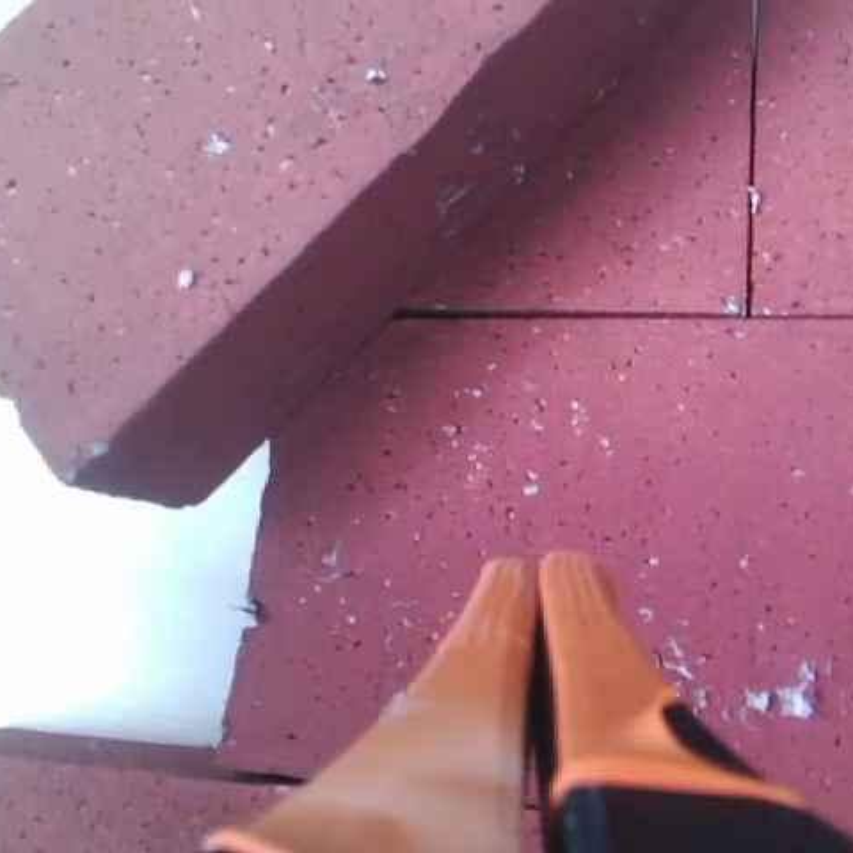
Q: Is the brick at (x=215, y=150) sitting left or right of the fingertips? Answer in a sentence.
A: To line up with the brick at (x=215, y=150), the gripper must shift left.
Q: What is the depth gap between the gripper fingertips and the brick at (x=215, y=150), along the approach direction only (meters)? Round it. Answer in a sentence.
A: In the gripper's forward direction, the gap from the tips to the brick at (x=215, y=150) measures 0.12 m.
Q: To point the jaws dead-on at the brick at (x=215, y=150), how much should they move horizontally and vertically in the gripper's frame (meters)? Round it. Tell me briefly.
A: Go 0.08 m left and 0.05 m up.
